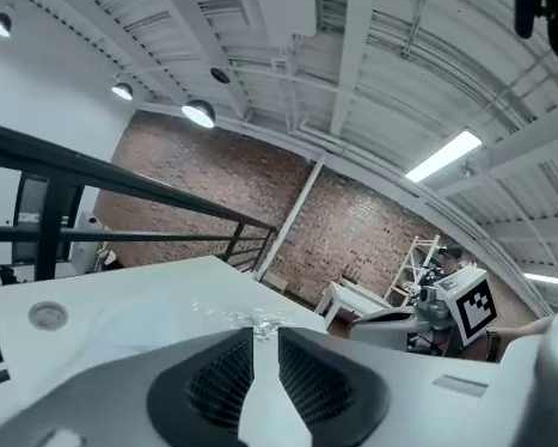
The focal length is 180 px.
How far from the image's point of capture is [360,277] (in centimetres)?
296.6

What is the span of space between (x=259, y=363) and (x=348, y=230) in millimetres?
3032

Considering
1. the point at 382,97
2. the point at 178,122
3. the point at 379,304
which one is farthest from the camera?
the point at 178,122

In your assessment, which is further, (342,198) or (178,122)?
(178,122)

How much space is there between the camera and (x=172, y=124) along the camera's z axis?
155.11 inches

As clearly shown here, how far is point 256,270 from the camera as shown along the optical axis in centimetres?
320.2

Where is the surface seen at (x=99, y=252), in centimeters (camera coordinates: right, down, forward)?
(-451.7, 64.5, 333.9)

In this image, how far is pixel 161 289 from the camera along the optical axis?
39.0 cm

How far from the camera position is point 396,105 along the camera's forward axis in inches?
72.79

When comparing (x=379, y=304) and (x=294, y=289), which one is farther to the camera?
(x=294, y=289)

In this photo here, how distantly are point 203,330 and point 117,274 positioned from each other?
0.256 m

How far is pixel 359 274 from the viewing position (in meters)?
2.976

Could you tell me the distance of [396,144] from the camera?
2506 millimetres

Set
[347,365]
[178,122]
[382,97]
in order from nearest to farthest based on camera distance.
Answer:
[347,365]
[382,97]
[178,122]

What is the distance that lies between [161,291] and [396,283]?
11.510ft

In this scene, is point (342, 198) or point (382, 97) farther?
point (342, 198)

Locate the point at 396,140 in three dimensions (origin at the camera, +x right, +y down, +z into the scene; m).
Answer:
(1.782, -1.287, 2.434)

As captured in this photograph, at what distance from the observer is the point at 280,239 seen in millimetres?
3130

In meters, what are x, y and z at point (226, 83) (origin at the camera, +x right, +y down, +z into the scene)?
(-0.663, -1.885, 2.056)

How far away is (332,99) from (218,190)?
2.576 m

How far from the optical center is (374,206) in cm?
306.5

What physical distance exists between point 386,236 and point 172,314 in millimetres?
3405

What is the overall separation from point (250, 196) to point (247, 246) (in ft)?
3.135
